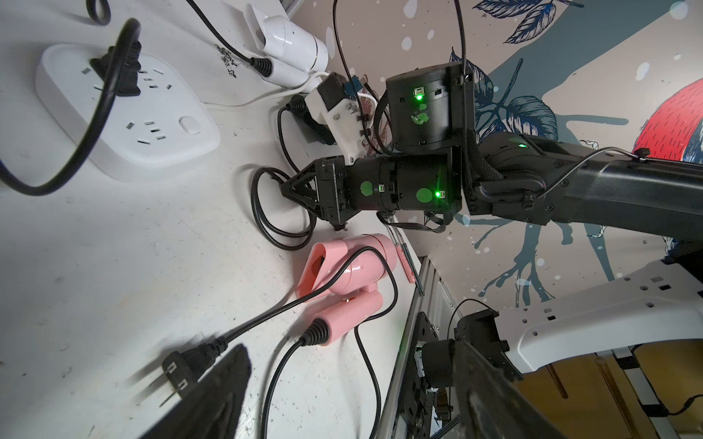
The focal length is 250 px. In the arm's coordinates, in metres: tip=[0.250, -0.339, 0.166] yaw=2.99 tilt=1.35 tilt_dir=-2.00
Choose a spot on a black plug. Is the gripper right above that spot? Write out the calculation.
Black plug: pixel (184, 366)
Spot straight below the gripper: (176, 400)
Error right in the picture ≈ -0.009 m (measured in the arm's xy plane; from this camera angle, the point appears right of the landing spot)
Error up in the picture ≈ 0.015 m
Picture right, in the arm's axes = (cos(yaw), sin(yaw)) = (cos(2.99), sin(2.99)) = (-0.989, 0.151)
Picture up, in the arm's axes = (-sin(yaw), cos(yaw)) = (-0.151, -0.989)
Move = error right * picture right + error up * picture up = -0.009 * (-0.989, 0.151) + 0.015 * (-0.151, -0.989) = (0.007, -0.016) m
Target = tip + move = (0.250, -0.339) + (0.007, -0.016) = (0.257, -0.355) m
Distance to move = sqrt(0.007^2 + (-0.016)^2) = 0.017 m
Lined up (within 0.02 m)? 0.017 < 0.02, so yes
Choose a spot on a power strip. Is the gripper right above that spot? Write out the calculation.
Power strip: pixel (159, 134)
Spot straight below the gripper: (176, 400)
Error right in the picture ≈ -0.098 m
Error up in the picture ≈ 0.151 m
Picture right, in the arm's axes = (cos(yaw), sin(yaw)) = (cos(2.99), sin(2.99)) = (-0.989, 0.151)
Picture up, in the arm's axes = (-sin(yaw), cos(yaw)) = (-0.151, -0.989)
Move = error right * picture right + error up * picture up = -0.098 * (-0.989, 0.151) + 0.151 * (-0.151, -0.989) = (0.074, -0.164) m
Target = tip + move = (0.250, -0.339) + (0.074, -0.164) = (0.324, -0.503) m
Distance to move = sqrt(0.074^2 + (-0.164)^2) = 0.180 m
Lined up (within 0.02 m)? 0.180 >= 0.02, so no
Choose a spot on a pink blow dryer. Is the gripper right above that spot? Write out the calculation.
Pink blow dryer: pixel (355, 285)
Spot straight below the gripper: (176, 400)
Error right in the picture ≈ 0.139 m
Error up in the picture ≈ 0.119 m
Picture right, in the arm's axes = (cos(yaw), sin(yaw)) = (cos(2.99), sin(2.99)) = (-0.989, 0.151)
Picture up, in the arm's axes = (-sin(yaw), cos(yaw)) = (-0.151, -0.989)
Move = error right * picture right + error up * picture up = 0.139 * (-0.989, 0.151) + 0.119 * (-0.151, -0.989) = (-0.155, -0.097) m
Target = tip + move = (0.250, -0.339) + (-0.155, -0.097) = (0.095, -0.436) m
Distance to move = sqrt((-0.155)^2 + (-0.097)^2) = 0.183 m
Lined up (within 0.02 m)? 0.183 >= 0.02, so no
